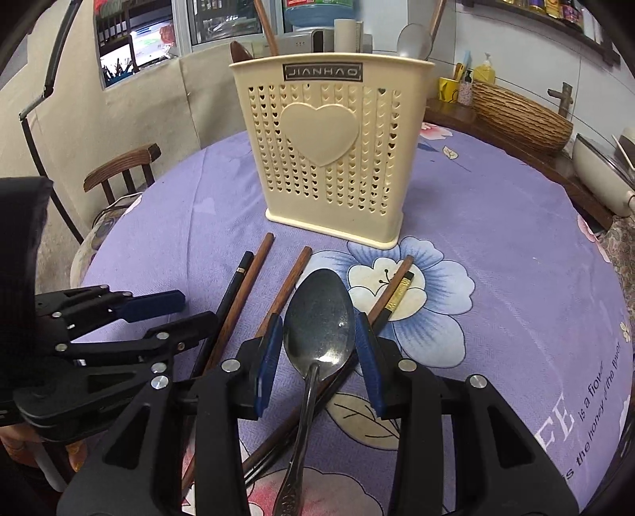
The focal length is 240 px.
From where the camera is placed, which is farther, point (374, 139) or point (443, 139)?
point (443, 139)

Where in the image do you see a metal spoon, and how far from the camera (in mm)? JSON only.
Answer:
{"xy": [320, 318], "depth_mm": 118}

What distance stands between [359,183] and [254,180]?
0.17m

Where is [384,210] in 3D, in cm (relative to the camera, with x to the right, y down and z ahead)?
(5.2, -3.6, 18.3)

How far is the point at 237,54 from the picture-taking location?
0.423 feet

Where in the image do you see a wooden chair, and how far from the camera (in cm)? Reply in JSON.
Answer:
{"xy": [123, 171], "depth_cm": 47.9}

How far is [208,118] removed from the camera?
0.79 meters

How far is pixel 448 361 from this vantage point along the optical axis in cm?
13.7

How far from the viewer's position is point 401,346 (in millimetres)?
150

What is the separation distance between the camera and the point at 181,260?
0.21 meters

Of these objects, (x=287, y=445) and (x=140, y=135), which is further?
(x=140, y=135)

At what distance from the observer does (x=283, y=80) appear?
0.429 feet

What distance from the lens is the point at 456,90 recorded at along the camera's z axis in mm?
707

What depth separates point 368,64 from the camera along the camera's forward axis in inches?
4.15

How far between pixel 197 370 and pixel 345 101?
0.20m

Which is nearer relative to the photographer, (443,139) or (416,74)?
(416,74)

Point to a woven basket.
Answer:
(520, 119)

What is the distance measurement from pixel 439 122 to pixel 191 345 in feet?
2.65

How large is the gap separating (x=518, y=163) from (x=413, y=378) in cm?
52.9

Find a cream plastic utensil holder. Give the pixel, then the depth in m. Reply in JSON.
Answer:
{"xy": [331, 155], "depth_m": 0.164}

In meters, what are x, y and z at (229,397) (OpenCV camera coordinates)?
(-0.027, 0.044, 0.063)
